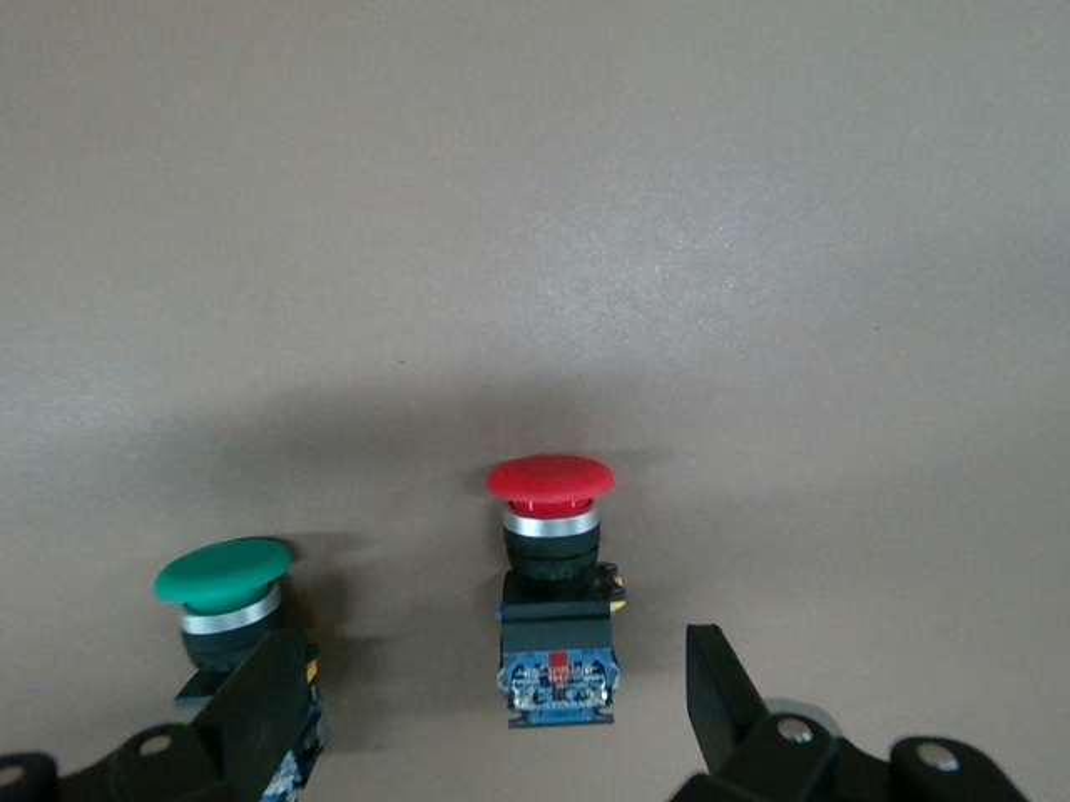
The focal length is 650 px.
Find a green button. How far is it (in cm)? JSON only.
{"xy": [221, 577], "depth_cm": 19.4}
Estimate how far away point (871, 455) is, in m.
0.219
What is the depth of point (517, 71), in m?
0.203
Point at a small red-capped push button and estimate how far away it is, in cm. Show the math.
Pixel: (544, 485)
Edges: (487, 487), (612, 487)
Size in the image = 612 - 487 = 125 px
True size: about 3.8 cm
Depth = focal length * true size / size in the image = 650 * 3.8 / 125 = 19.8 cm
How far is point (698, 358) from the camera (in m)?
0.214
